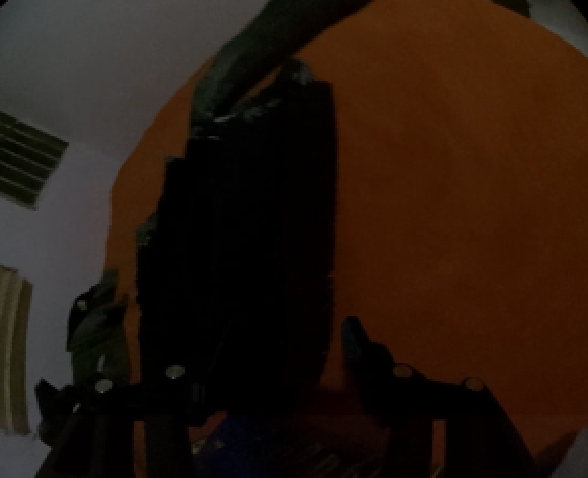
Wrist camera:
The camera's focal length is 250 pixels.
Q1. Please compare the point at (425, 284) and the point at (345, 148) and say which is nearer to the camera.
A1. The point at (425, 284).

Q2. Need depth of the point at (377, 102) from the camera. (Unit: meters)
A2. 0.251 metres.

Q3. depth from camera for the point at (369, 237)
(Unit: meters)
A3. 0.214 metres.

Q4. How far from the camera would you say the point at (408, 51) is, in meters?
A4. 0.238 metres.

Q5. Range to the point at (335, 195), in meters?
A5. 0.251 metres.

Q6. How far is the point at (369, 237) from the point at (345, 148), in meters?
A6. 0.109 metres.

